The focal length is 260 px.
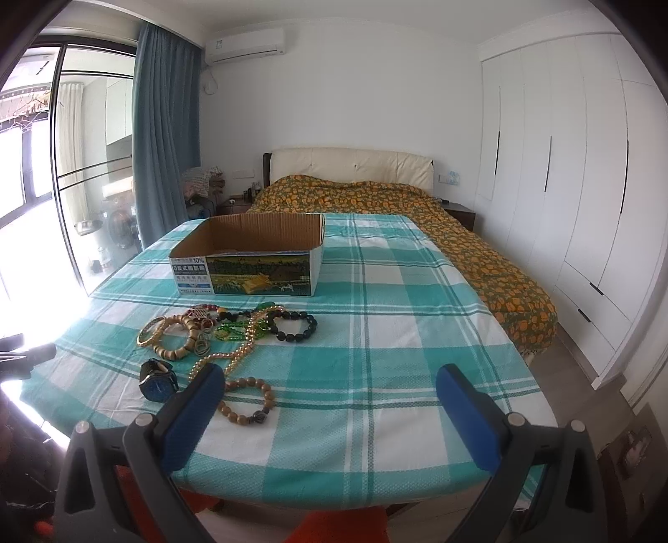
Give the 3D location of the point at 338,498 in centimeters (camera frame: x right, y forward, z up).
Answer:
(0.8, 17.4, -18.7)

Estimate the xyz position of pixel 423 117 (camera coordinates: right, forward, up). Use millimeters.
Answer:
(1006, 2146, 1820)

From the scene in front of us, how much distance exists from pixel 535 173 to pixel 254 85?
282.4 centimetres

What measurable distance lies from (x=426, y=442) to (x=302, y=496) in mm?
133

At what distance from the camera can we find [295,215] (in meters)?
0.569

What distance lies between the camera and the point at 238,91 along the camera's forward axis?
6.589 ft

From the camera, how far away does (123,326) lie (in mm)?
356

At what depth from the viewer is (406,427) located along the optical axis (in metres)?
0.233

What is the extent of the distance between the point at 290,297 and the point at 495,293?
97.4 cm

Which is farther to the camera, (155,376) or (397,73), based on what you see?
(397,73)

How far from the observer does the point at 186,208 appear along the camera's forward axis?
6.708 ft

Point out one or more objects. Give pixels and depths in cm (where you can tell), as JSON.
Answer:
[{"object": "brown bead bracelet", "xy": [246, 401]}, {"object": "blue curtain", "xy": [163, 146], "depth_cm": 151.3}, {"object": "orange patterned cover", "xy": [417, 208], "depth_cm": 211.9}, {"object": "black bead bracelet", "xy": [292, 326]}, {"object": "box", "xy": [250, 259], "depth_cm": 41.2}, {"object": "wristwatch", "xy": [157, 380], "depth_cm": 23.7}]

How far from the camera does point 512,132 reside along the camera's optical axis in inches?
63.85

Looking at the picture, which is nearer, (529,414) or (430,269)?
(529,414)

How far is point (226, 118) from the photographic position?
7.120 ft

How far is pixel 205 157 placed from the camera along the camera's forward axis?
239.9cm

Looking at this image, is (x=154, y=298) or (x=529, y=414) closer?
(x=529, y=414)

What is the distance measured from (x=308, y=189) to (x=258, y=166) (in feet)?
2.452
